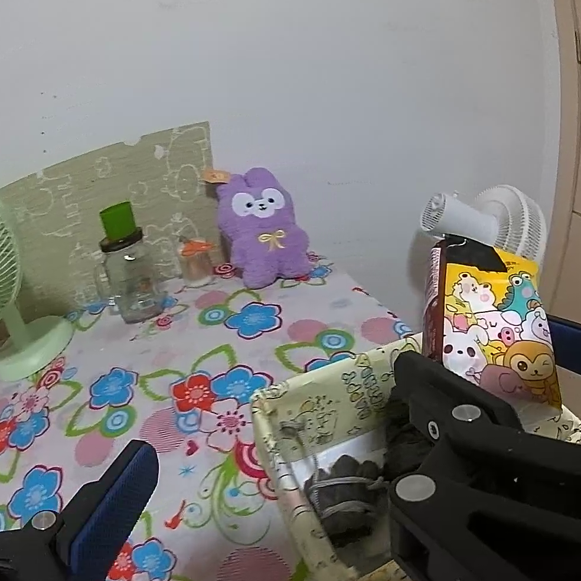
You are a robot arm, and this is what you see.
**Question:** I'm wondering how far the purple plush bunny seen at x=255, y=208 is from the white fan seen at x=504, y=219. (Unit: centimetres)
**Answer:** Roughly 50.9 centimetres

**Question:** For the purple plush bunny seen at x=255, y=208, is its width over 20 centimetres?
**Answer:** No

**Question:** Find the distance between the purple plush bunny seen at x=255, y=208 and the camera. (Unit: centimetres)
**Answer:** Roughly 56.8 centimetres

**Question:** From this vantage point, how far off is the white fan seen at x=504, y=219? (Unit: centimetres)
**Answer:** Roughly 65.5 centimetres

